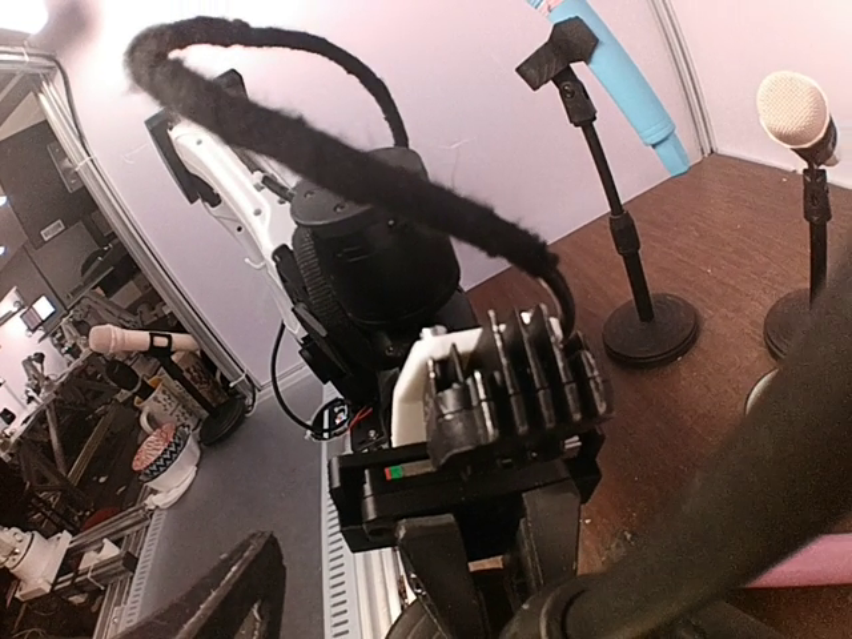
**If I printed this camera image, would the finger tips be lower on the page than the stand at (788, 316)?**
Yes.

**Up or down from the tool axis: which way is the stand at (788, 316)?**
Down.

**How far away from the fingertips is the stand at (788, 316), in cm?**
42.9 centimeters.

